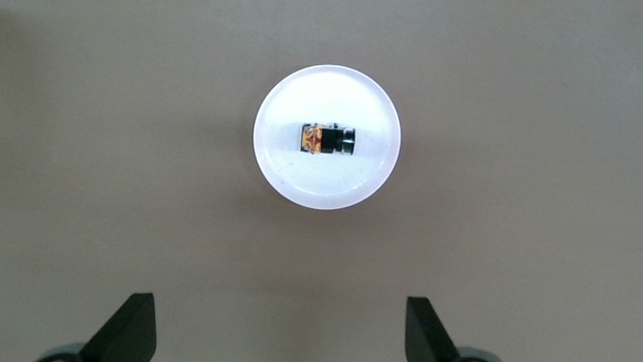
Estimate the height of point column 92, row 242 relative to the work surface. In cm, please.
0.0
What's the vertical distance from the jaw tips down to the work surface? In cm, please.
39.7
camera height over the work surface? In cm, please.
54.5
